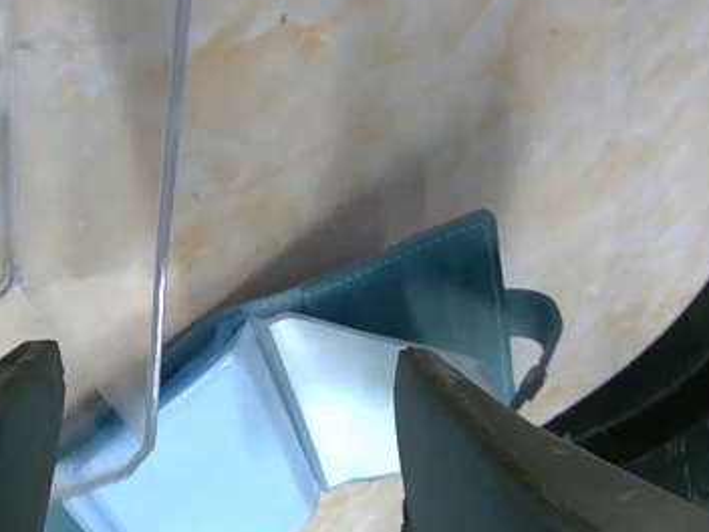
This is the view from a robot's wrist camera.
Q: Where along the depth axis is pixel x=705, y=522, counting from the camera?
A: 0.08 metres
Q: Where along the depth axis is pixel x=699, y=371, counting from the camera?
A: 0.19 metres
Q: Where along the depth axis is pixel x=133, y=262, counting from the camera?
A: 0.22 metres
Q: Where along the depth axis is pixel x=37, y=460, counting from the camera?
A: 0.13 metres
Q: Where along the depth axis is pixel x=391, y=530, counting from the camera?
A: 0.39 metres
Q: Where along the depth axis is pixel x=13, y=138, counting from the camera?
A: 0.18 metres
